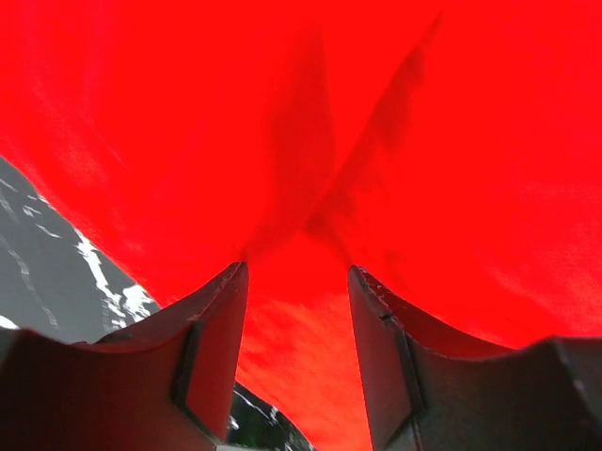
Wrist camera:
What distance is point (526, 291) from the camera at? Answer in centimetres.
About 15.7 cm
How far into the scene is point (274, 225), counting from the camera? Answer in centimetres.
About 16.6 cm
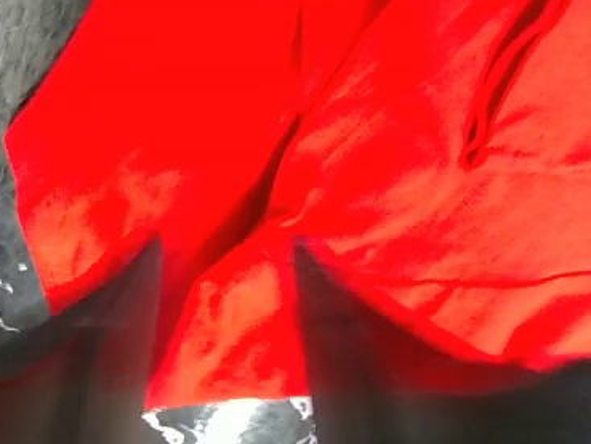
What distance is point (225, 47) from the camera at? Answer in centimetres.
About 15.3 cm
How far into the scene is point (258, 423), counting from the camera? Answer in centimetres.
About 25.4 cm
